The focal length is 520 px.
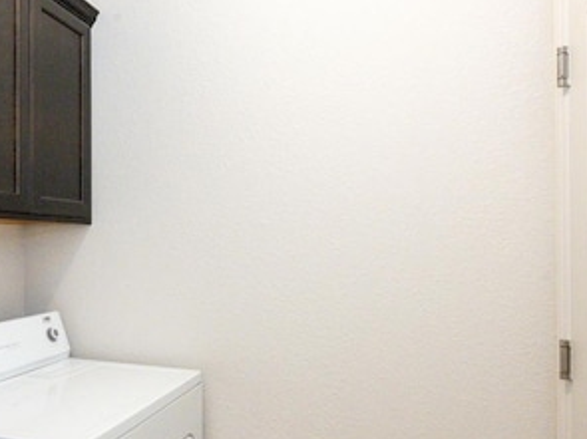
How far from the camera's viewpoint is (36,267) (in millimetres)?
1962

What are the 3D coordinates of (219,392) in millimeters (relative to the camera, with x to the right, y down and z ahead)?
(-274, 624, 1809)

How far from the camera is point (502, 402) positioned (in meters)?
1.68

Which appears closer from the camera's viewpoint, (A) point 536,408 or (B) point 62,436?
(B) point 62,436

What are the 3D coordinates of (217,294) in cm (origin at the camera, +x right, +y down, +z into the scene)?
(-28, 27, 183)

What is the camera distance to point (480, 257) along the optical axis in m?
1.72

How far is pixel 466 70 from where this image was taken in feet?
5.73

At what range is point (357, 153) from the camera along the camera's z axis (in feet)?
5.85

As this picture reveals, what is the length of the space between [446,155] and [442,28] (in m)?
0.39

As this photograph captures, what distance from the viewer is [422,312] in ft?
5.68

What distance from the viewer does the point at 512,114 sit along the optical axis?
1.72 meters

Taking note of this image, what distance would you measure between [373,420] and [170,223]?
3.15ft

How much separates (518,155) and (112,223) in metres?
1.36

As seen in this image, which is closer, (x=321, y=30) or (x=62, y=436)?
(x=62, y=436)

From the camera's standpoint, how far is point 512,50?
68.1 inches

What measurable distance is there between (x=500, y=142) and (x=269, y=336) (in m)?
0.93

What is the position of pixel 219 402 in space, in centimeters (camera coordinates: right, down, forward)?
(-27, 66, 181)

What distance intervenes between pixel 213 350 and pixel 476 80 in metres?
1.21

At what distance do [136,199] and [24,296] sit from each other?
66 cm

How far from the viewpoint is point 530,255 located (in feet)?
5.56

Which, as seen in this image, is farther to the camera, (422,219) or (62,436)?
(422,219)
